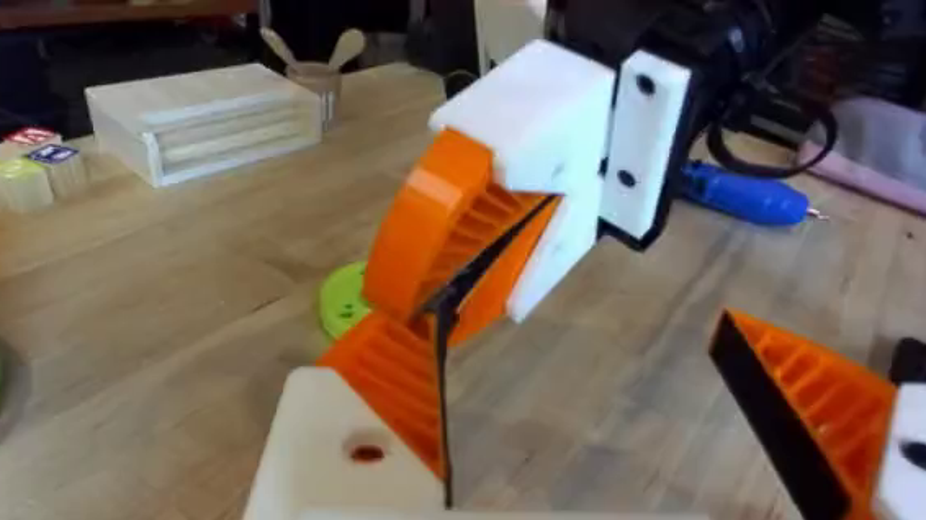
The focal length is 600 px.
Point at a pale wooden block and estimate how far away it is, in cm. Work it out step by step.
Pixel: (23, 182)
Endpoints: (13, 161), (32, 209)
Size in the image = sqrt((32 - 13)^2 + (209 - 161)^2) = 52 px
Physical size ≈ 4.0 cm
Distance = focal length * physical size / size in the image = 600 * 4.0 / 52 = 46.2 cm
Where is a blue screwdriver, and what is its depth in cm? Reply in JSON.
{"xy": [761, 201], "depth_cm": 61.5}
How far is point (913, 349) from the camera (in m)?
0.475
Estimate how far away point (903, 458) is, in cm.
11.2
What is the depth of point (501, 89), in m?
0.185
